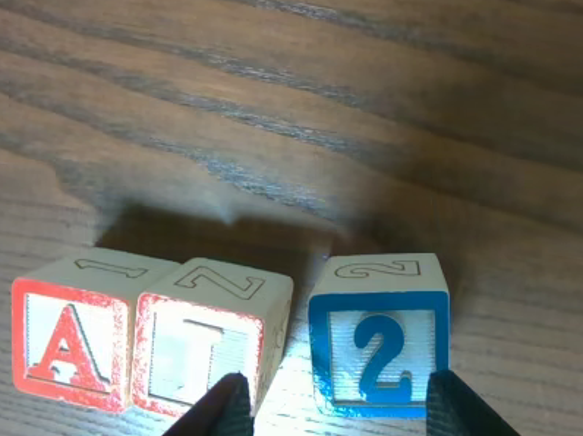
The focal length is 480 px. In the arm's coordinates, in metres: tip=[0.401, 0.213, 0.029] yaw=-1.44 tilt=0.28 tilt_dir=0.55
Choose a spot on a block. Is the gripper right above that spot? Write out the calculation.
Block: pixel (381, 302)
Where the gripper would land: (336, 387)
Error right in the image ≈ 0.009 m
Error up in the image ≈ 0.019 m
Image right, in the arm's axes = (cos(yaw), sin(yaw)) = (cos(-1.44), sin(-1.44)) = (0.130, -0.991)
Image up, in the arm's axes = (-sin(yaw), cos(yaw)) = (0.991, 0.130)
Move = error right × image right + error up × image up = 0.009 × (0.130, -0.991) + 0.019 × (0.991, 0.130) = (0.020, -0.006) m
New position = tip + move = (0.401, 0.213) + (0.020, -0.006) = (0.421, 0.207) m
Length of the move = √(0.020² + (-0.006)²) = 0.021 m
Lined up (within 0.02 m)? 0.021 ≥ 0.02, so no
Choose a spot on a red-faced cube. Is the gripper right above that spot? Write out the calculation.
Red-faced cube: pixel (211, 329)
Where the gripper would land: (336, 387)
Error right in the image ≈ -0.028 m
Error up in the image ≈ 0.012 m
Image right, in the arm's axes = (cos(yaw), sin(yaw)) = (cos(-1.44), sin(-1.44)) = (0.130, -0.991)
Image up, in the arm's axes = (-sin(yaw), cos(yaw)) = (0.991, 0.130)
Move = error right × image right + error up × image up = -0.028 × (0.130, -0.991) + 0.012 × (0.991, 0.130) = (0.008, 0.029) m
New position = tip + move = (0.401, 0.213) + (0.008, 0.029) = (0.409, 0.242) m
Length of the move = √(0.008² + 0.029²) = 0.030 m
Lined up (within 0.02 m)? 0.030 ≥ 0.02, so no
